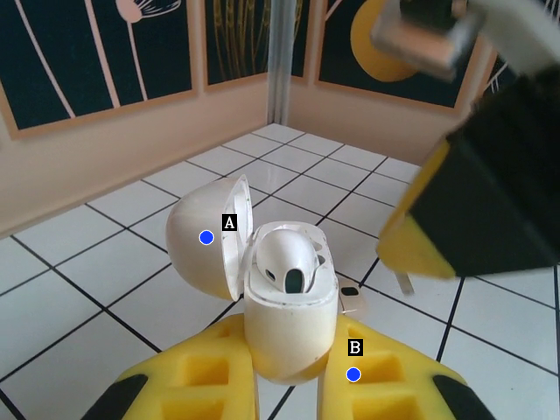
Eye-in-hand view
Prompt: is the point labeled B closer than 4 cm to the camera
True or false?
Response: False

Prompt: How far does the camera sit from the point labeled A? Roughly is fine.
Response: Looks like 7 cm.

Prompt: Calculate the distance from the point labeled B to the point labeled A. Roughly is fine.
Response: Around 4 cm, point to point.

